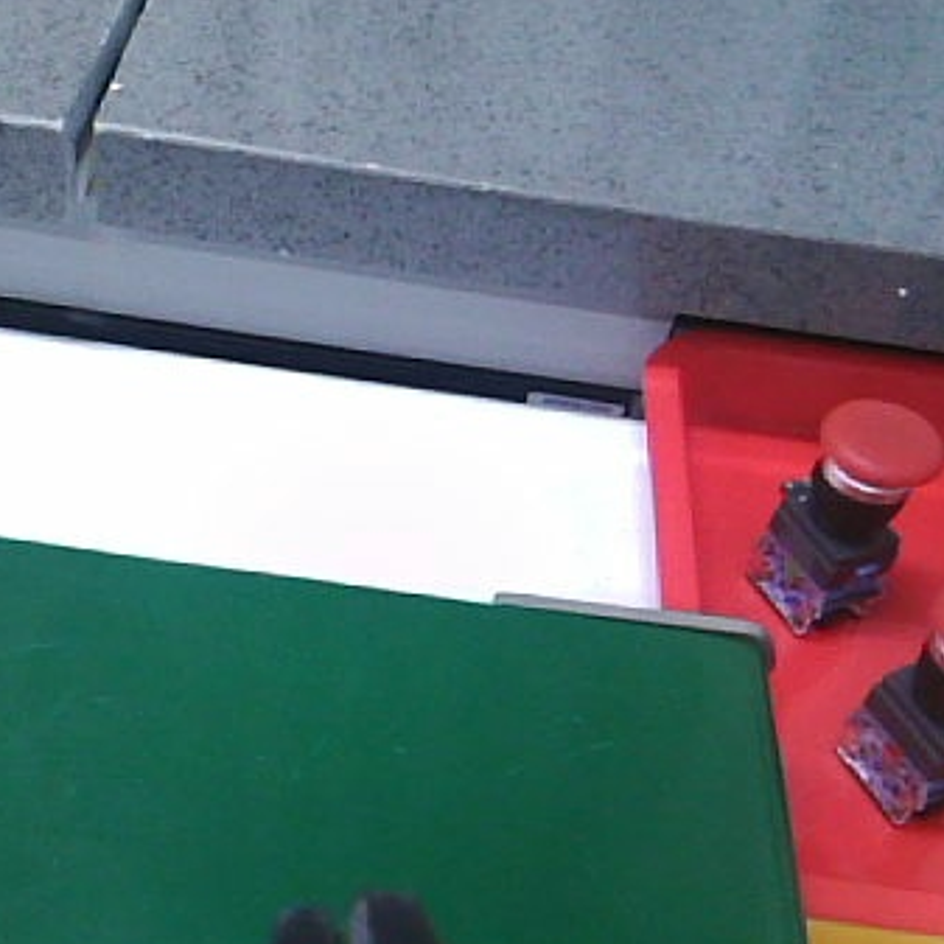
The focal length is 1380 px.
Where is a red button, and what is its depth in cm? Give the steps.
Position in the image: (883, 443)
Edges: (822, 443), (942, 443)
Span in pixels = 942 - 822 = 120 px
Physical span ~ 3.6 cm
Distance = focal length * physical span / span in pixels = 1380 * 3.6 / 120 = 41.4 cm
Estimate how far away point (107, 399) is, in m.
0.52
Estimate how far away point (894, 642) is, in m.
0.47
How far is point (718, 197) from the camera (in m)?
0.48
